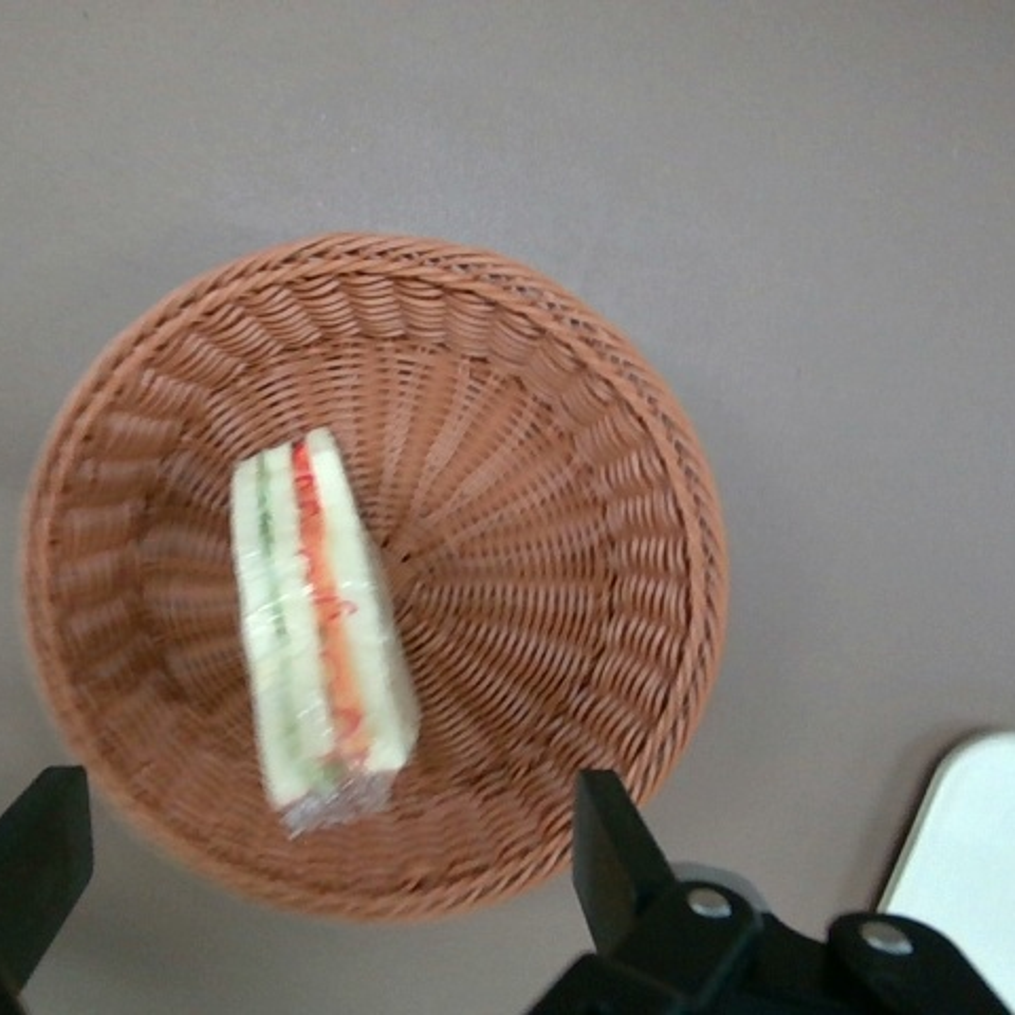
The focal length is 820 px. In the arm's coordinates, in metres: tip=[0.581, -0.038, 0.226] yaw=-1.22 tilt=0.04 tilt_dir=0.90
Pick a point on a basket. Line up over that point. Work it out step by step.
Basket: at (563, 529)
Spot straight below the gripper: (371, 612)
Offset right in the image ~ 0.082 m
Offset up in the image ~ 0.019 m
Image right, in the arm's axes = (cos(yaw), sin(yaw)) = (cos(-1.22), sin(-1.22)) = (0.344, -0.939)
Image up, in the arm's axes = (-sin(yaw), cos(yaw)) = (0.939, 0.344)
Move = offset right * image right + offset up * image up = 0.082 * (0.344, -0.939) + 0.019 * (0.939, 0.344) = (0.046, -0.070) m
New position = tip + move = (0.581, -0.038) + (0.046, -0.070) = (0.627, -0.108) m
Distance to move = sqrt(0.046**2 + (-0.070)**2) = 0.084 m
Lined up before the move (within 0.02 m)? 0.084 >= 0.02, so no
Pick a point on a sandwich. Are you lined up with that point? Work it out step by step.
Sandwich: at (322, 624)
Spot straight below the gripper: (371, 612)
Offset right in the image ~ -0.018 m
Offset up in the image ~ -0.004 m
Image right, in the arm's axes = (cos(yaw), sin(yaw)) = (cos(-1.22), sin(-1.22)) = (0.344, -0.939)
Image up, in the arm's axes = (-sin(yaw), cos(yaw)) = (0.939, 0.344)
Move = offset right * image right + offset up * image up = -0.018 * (0.344, -0.939) + (-0.004) * (0.939, 0.344) = (-0.010, 0.016) m
New position = tip + move = (0.581, -0.038) + (-0.010, 0.016) = (0.571, -0.022) m
Distance to move = sqrt((-0.010)**2 + 0.016**2) = 0.019 m
Lined up (within 0.02 m)? 0.019 < 0.02, so yes
